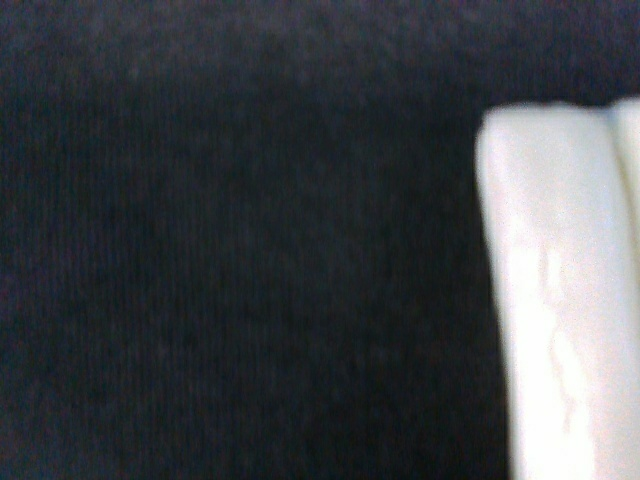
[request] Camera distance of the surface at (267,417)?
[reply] roughly 4.7cm
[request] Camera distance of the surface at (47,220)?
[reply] roughly 4.7cm
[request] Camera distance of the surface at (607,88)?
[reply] roughly 4.5cm
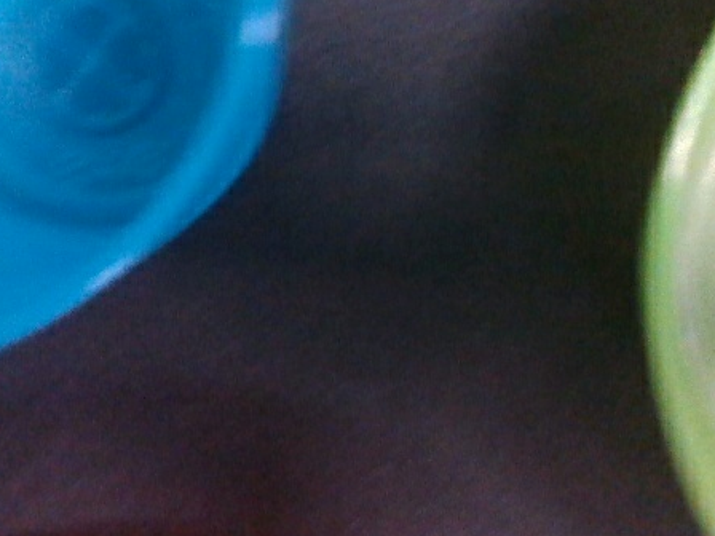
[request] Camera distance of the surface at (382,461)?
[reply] roughly 15.4cm
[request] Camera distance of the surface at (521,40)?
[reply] roughly 15.0cm
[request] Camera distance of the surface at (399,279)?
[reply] roughly 15.2cm
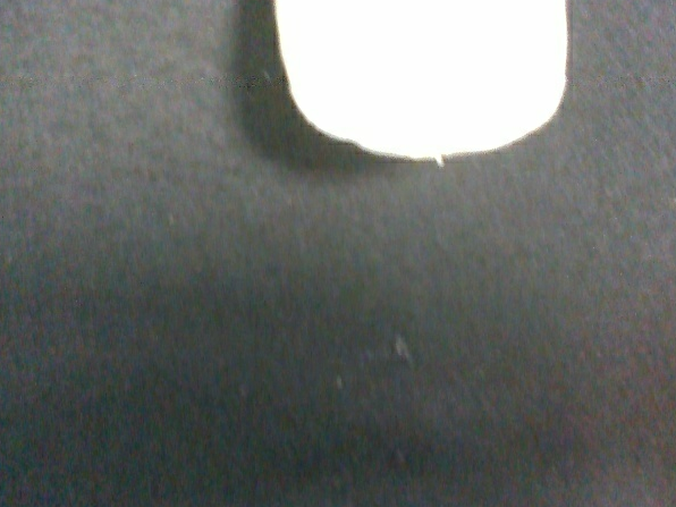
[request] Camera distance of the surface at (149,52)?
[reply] roughly 13.0cm
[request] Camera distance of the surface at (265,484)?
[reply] roughly 12.9cm
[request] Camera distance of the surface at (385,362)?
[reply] roughly 12.9cm
